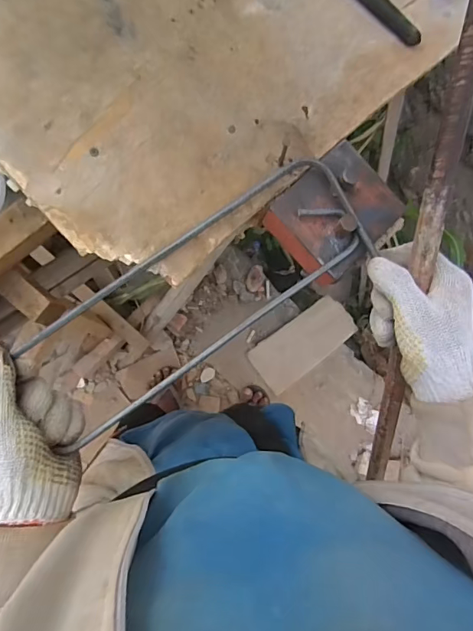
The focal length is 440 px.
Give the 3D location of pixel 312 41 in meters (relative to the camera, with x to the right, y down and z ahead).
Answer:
(0.072, -0.257, 0.417)

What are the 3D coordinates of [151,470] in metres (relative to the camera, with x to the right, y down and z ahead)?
(-0.084, 0.155, 0.447)

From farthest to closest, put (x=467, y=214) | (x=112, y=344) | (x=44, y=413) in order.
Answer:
(x=467, y=214), (x=112, y=344), (x=44, y=413)

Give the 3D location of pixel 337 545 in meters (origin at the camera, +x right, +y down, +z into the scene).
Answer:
(0.057, 0.129, 0.245)

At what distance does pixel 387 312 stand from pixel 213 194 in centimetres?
18.6

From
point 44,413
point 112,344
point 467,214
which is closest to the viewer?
point 44,413

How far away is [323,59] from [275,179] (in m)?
0.13

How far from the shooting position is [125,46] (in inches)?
15.80

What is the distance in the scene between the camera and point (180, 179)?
1.318 feet

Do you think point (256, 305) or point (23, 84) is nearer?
point (23, 84)

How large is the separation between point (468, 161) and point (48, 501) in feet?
4.49

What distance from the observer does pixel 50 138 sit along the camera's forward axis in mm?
394

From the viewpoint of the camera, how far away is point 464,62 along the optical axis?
0.918 ft

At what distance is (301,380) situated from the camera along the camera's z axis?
139.2cm

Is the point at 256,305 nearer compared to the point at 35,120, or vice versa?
the point at 35,120

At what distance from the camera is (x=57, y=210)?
39.3cm

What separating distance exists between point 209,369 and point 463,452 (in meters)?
1.09

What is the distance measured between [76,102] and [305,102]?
204 millimetres

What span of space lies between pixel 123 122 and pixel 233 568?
36.1cm

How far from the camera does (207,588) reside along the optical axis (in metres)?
0.22

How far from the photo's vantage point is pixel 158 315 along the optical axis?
130.2 centimetres

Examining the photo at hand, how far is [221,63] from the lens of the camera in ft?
1.34
